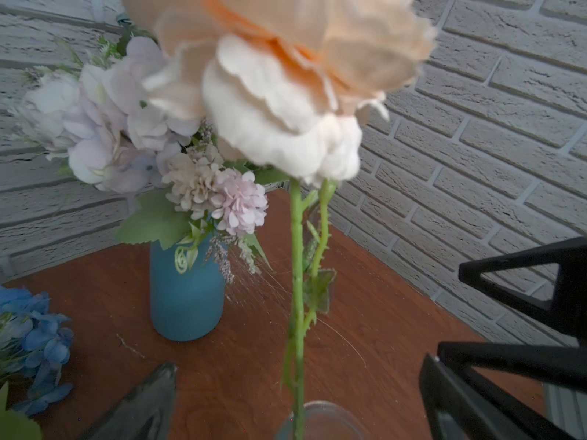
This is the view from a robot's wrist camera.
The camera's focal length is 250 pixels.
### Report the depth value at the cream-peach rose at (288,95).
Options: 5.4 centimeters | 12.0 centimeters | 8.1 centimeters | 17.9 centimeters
5.4 centimeters

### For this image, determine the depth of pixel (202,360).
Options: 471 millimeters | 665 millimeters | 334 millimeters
334 millimeters

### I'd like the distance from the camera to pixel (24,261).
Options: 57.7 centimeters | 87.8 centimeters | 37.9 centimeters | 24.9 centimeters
37.9 centimeters

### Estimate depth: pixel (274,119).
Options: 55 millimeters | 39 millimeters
55 millimeters

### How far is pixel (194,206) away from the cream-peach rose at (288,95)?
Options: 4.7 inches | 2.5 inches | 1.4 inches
4.7 inches

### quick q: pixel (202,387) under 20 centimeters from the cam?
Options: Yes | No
No

